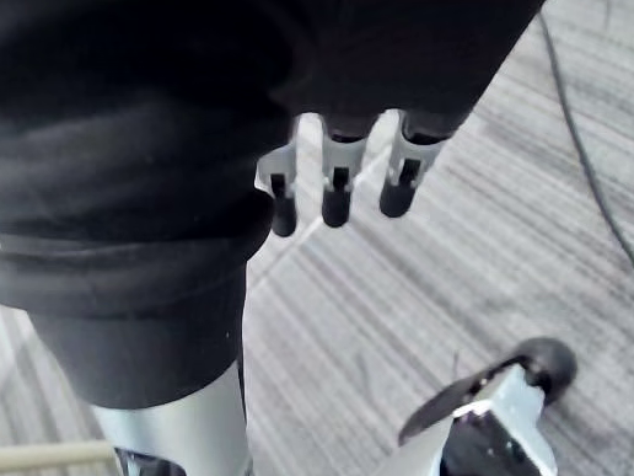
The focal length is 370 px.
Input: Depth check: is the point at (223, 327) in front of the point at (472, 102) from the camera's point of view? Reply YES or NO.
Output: YES
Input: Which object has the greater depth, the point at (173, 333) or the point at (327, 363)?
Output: point at (327, 363)
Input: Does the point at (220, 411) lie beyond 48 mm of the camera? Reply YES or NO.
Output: YES
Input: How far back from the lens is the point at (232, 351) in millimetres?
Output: 78
